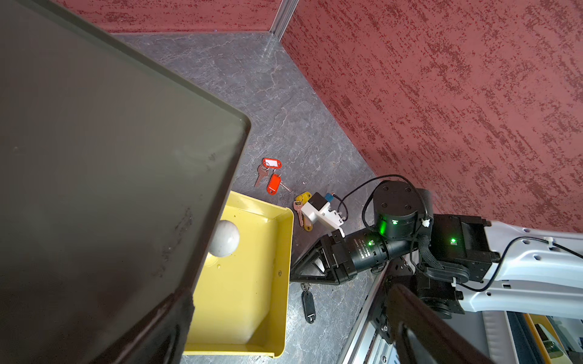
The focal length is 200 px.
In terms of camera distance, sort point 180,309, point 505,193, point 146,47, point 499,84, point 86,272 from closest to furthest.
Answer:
point 180,309 → point 86,272 → point 146,47 → point 499,84 → point 505,193

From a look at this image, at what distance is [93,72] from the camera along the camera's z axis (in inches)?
5.75

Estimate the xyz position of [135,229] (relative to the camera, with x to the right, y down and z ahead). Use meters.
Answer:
(-0.092, 0.028, 0.124)

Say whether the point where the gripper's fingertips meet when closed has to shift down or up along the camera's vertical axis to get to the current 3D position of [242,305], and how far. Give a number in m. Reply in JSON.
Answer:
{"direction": "down", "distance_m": 0.133}

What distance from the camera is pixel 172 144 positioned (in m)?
0.154

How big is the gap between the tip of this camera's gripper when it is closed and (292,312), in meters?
0.311

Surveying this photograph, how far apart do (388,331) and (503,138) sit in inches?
19.66

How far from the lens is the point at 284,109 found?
1.852 feet

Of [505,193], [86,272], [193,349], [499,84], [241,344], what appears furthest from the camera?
[505,193]

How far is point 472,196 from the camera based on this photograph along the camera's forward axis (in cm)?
57.6

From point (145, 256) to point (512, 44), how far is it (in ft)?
2.279

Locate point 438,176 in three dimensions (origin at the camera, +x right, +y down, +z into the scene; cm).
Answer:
(44.4, -1.1, 60.8)

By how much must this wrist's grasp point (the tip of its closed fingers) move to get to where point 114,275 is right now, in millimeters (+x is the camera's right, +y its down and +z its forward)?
(-95, -2, 16)

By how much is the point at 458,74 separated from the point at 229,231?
625 mm

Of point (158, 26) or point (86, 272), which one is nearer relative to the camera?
point (86, 272)

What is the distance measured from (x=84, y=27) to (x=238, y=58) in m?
0.441

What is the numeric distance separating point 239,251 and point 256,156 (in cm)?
19.4

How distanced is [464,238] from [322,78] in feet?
1.978

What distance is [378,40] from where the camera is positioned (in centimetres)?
56.4

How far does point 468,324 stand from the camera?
582mm

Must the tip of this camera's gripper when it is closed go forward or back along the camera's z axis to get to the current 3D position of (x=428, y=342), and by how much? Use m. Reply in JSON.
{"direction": "back", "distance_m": 0.025}

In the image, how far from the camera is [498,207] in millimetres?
552

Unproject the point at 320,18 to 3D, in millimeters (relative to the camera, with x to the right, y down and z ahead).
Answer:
(96, -468, 633)

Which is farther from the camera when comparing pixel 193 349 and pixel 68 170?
pixel 193 349

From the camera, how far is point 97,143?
5.14 inches

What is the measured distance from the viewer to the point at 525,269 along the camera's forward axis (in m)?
0.244

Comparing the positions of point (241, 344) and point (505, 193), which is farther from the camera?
point (505, 193)
